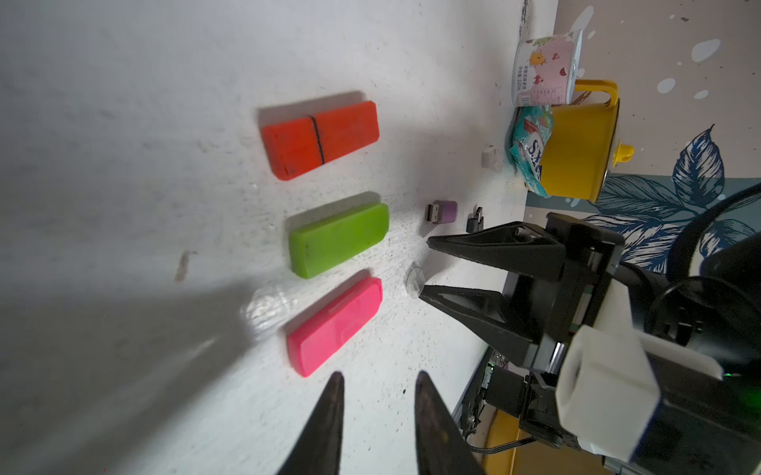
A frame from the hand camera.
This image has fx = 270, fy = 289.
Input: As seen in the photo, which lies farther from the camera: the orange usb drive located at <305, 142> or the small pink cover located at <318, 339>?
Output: small pink cover
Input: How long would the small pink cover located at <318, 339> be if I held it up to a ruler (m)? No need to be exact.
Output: 0.06
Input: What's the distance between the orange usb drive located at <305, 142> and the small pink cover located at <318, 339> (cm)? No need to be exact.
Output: 7
